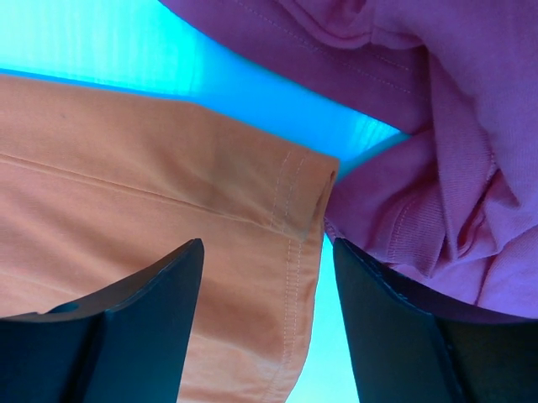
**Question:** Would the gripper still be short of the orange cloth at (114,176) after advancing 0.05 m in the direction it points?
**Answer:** no

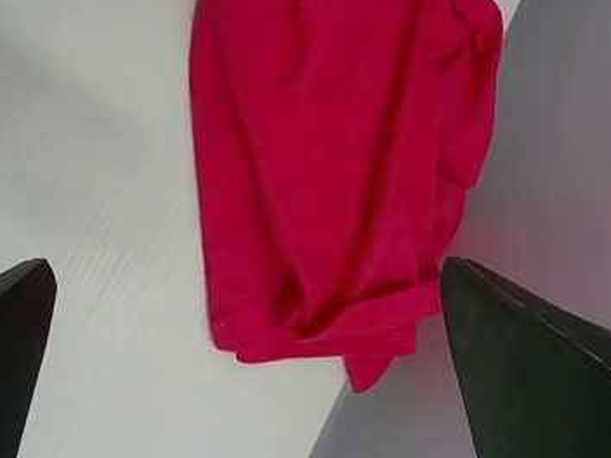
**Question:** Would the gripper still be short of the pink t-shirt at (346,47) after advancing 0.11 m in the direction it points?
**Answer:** yes

